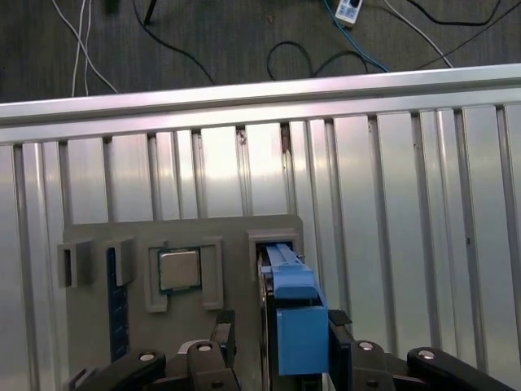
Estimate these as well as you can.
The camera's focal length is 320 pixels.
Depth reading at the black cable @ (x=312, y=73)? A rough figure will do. 45in
